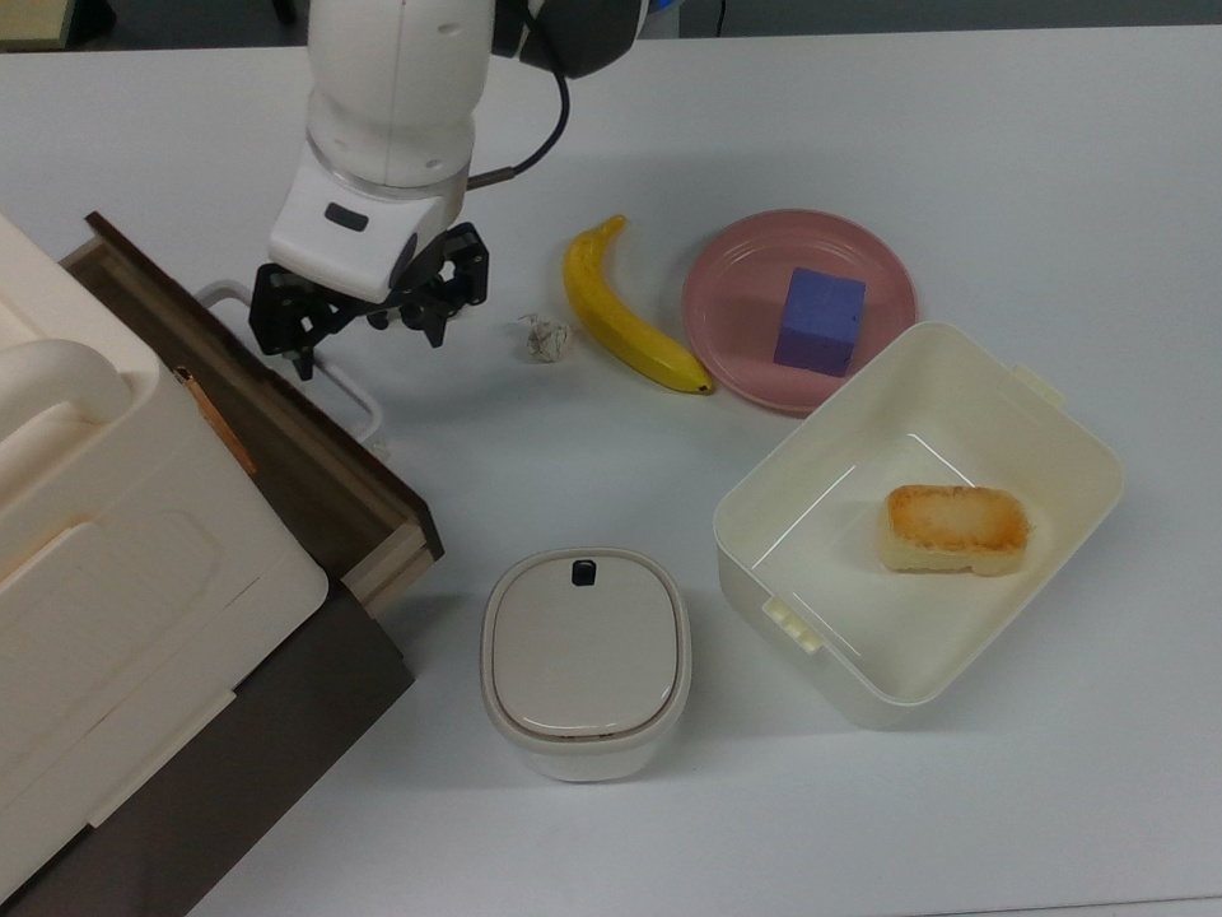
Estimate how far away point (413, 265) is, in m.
0.666
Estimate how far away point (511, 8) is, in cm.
59.4
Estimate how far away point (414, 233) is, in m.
0.607
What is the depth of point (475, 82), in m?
0.557
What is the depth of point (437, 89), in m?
0.539
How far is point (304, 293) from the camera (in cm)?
69.2
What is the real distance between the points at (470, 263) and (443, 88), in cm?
20.4
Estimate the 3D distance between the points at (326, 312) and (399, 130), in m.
0.204
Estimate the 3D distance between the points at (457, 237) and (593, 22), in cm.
18.9
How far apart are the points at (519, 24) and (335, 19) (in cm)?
11.8
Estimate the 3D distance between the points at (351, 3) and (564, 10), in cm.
13.0
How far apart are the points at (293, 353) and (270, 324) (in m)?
0.048
